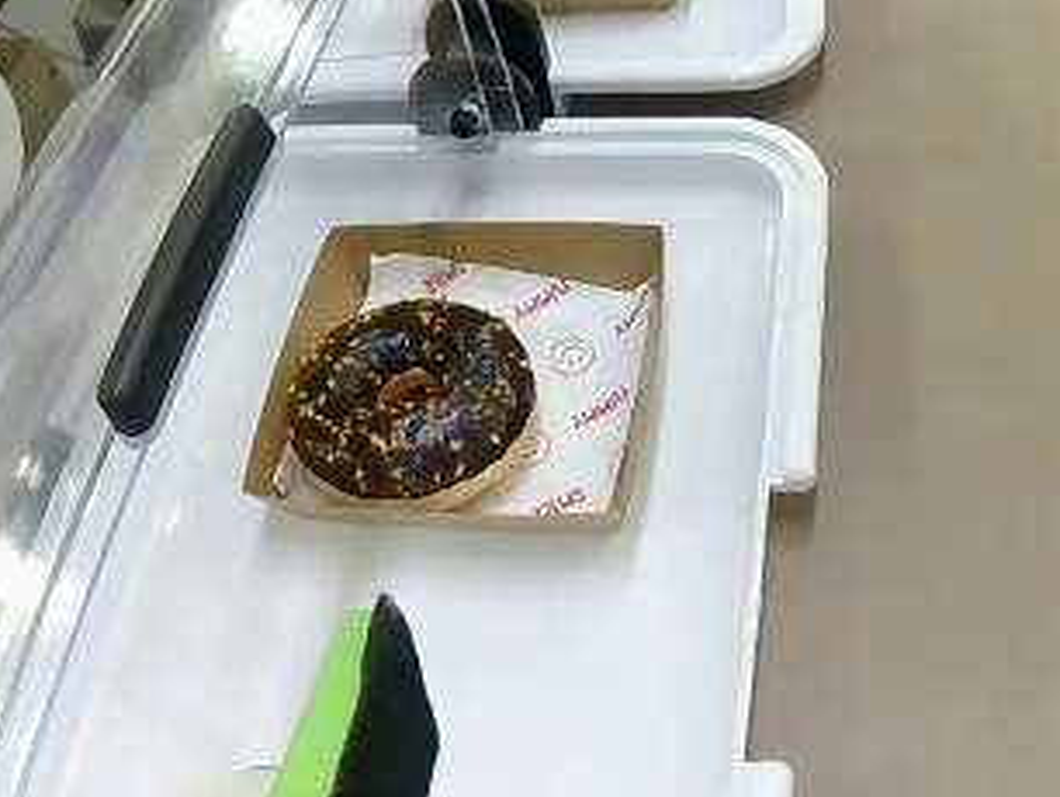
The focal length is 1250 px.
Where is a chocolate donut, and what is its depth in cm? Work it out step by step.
Location: (413, 400)
Edge pixels: (293, 390), (531, 412)
Apparent span = sqrt((531 - 293)^2 + (412 - 390)^2) = 239 px
Real span ≈ 9.0 cm
Depth = focal length * real span / apparent span = 1250 * 9.0 / 239 = 47.1 cm
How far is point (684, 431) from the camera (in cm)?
46.1
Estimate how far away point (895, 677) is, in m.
0.392
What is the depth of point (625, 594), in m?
0.420
